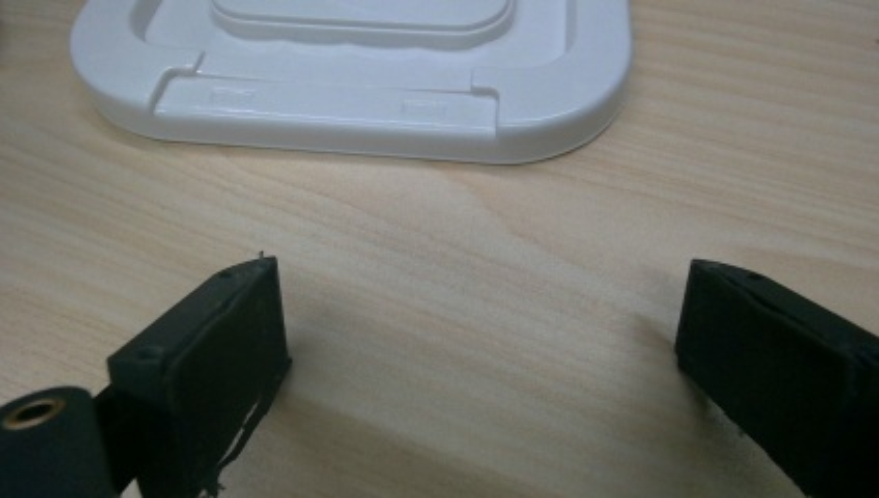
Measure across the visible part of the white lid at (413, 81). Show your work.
True size ≈ 14.7 cm
Opposite edges: (86, 81), (622, 81)
Apparent size = 622 - 86 = 536 px
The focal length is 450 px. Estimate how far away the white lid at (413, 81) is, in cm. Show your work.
Depth = focal length × true size / apparent size = 450 × 14.7 / 536 = 12.3 cm
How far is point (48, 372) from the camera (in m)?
0.099
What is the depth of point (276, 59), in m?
0.135
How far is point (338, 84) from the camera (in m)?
0.125
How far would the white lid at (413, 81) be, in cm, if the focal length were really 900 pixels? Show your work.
Depth = focal length × true size / apparent size = 900 × 14.7 / 536 = 24.7 cm
